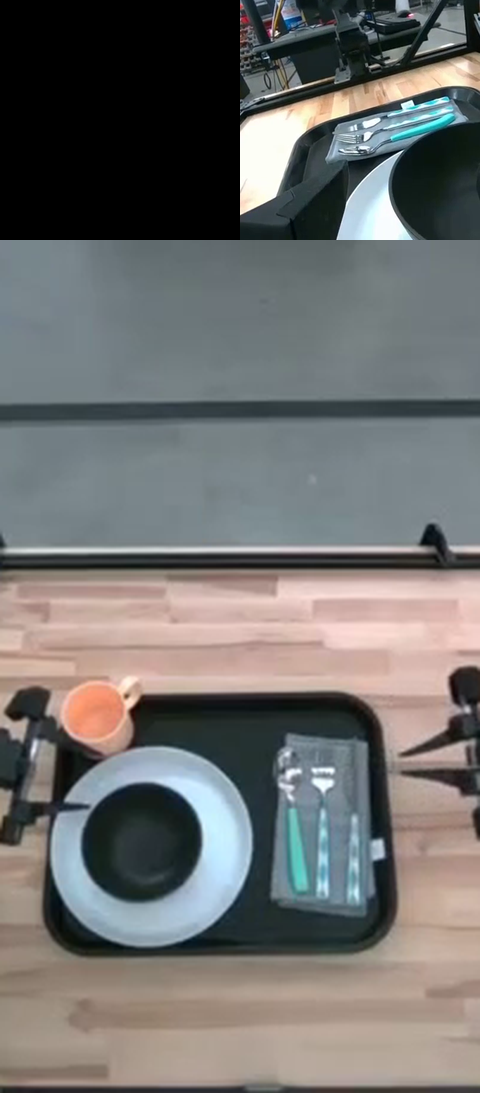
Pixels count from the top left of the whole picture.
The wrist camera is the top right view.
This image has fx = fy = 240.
1. fingertips to the bowl near (441,186), forward component along the approach axis only?
1: 19.9 centimeters 2: 6.4 centimeters 3: 3.6 centimeters 4: 11.3 centimeters
4
2. Up or down in the image to point at the bowl near (441,186)?
1: up 2: down
2
3. left or right of the gripper, the bowl near (441,186)?
1: left 2: right
2
